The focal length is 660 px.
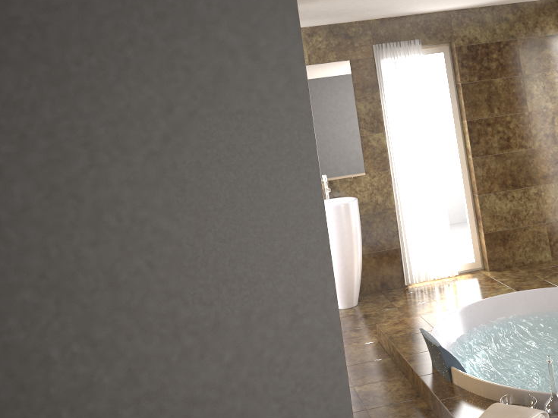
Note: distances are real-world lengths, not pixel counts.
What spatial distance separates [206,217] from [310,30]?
4.10m

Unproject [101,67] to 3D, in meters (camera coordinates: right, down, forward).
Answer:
(-0.57, -0.45, 2.09)

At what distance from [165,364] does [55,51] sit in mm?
1048

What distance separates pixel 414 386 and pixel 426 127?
106 inches

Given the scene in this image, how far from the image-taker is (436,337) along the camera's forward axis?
4.45 meters

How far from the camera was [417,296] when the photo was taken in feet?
19.6

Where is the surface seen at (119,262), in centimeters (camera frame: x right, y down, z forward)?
(-50, 16, 218)

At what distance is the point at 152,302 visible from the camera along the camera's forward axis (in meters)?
2.20

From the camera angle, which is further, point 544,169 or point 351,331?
point 544,169

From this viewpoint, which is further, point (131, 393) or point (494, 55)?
point (494, 55)

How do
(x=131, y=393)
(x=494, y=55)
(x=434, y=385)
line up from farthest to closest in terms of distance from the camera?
(x=494, y=55), (x=434, y=385), (x=131, y=393)

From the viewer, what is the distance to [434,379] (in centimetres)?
398

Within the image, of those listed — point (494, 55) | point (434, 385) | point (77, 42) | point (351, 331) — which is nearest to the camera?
point (77, 42)

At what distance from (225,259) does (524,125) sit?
15.9 ft

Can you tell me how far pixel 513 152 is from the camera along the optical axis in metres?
6.25

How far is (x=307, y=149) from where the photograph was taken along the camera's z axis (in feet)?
7.19

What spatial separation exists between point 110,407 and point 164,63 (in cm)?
108

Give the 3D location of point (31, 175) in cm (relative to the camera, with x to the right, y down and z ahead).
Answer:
(-77, -11, 211)

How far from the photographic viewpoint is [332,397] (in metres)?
2.30

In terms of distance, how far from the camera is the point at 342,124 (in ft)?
19.8

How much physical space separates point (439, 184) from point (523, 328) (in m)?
1.85

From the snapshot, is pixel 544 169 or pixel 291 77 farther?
pixel 544 169

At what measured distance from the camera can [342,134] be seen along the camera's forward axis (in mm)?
6051
